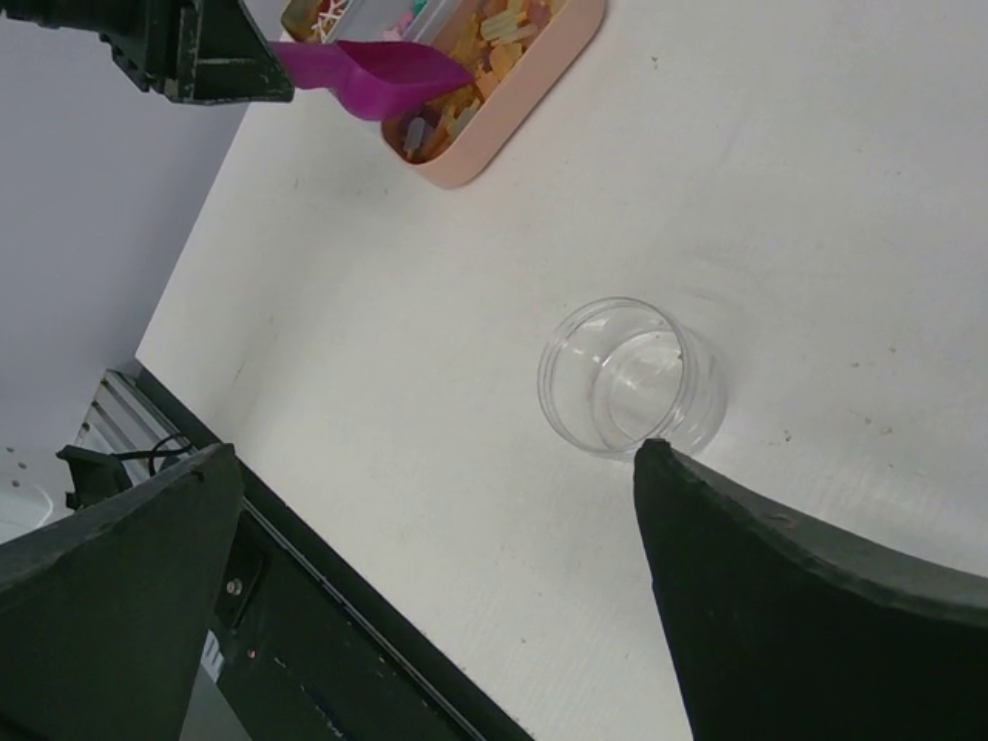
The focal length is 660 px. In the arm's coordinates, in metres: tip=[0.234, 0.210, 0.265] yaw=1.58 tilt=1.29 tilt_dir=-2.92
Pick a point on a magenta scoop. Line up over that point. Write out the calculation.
Magenta scoop: pixel (383, 76)
Going straight down, the gripper lands at: (720, 529)
Offset right in the image ≈ -0.151 m
Offset up in the image ≈ 0.303 m
Image right, in the arm's axes = (cos(yaw), sin(yaw)) = (cos(1.58), sin(1.58)) = (-0.009, 1.000)
Image up, in the arm's axes = (-sin(yaw), cos(yaw)) = (-1.000, -0.009)
Move = offset right × image right + offset up × image up = -0.151 × (-0.009, 1.000) + 0.303 × (-1.000, -0.009) = (-0.302, -0.154) m
New position = tip + move = (0.234, 0.210) + (-0.302, -0.154) = (-0.068, 0.056) m
Length of the move = √((-0.302)² + (-0.154)²) = 0.339 m
Already lined up (within 0.02 m)? 0.339 ≥ 0.02, so no
